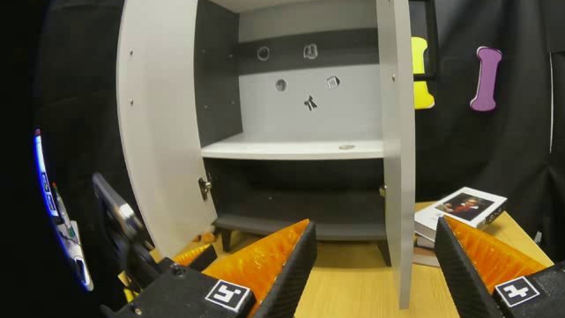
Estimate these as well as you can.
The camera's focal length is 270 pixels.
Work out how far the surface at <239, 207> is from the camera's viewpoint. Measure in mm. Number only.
842
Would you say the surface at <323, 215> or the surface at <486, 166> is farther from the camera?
surface at <486, 166>
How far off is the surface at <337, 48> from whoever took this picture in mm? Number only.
758
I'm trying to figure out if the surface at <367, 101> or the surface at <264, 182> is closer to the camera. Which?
surface at <367, 101>
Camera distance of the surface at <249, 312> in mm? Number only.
78
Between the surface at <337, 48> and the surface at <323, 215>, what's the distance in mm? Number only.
571
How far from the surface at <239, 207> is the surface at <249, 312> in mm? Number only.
784
